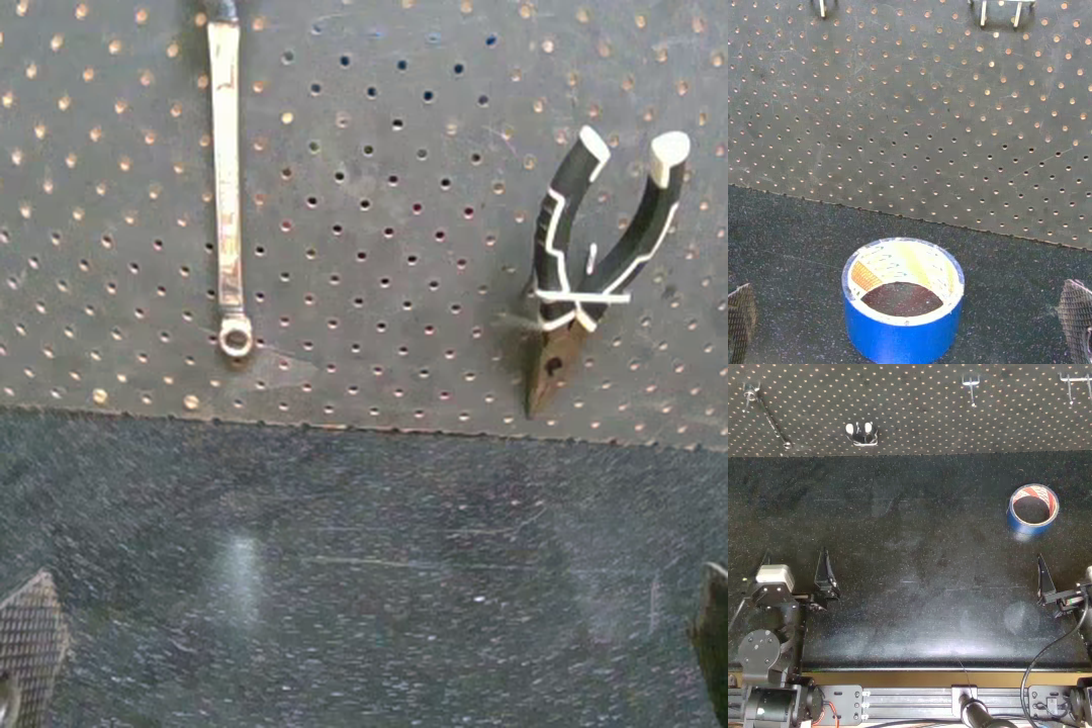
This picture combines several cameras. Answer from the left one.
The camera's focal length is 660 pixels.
left or right to line up w/ the pliers seen at (556, 226)?
(A) left (B) right
B
how far should the hand go to the side and up or down to be in front of the wrench seen at (225, 183)
(A) left: 0.082 meters, up: 0.012 meters (B) right: 0.082 meters, up: 0.012 meters
A
Quick check: fingertips to the wrench seen at (225, 183), along the approach axis, how far?
(A) 0.245 meters (B) 0.155 meters
A
